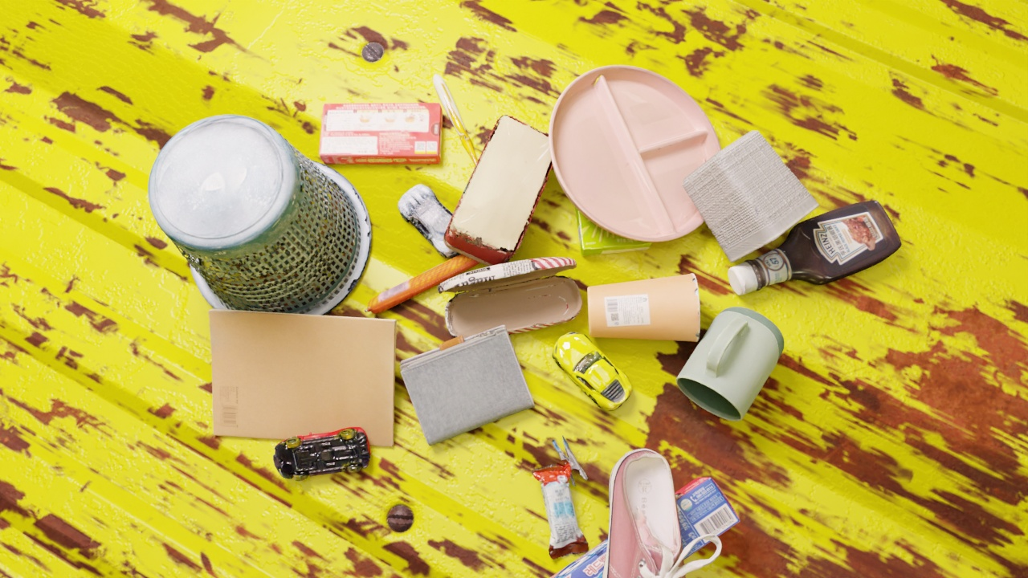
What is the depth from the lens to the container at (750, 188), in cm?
84.9
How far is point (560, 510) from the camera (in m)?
0.792
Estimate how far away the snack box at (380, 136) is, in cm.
93.9
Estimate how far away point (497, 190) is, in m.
0.830
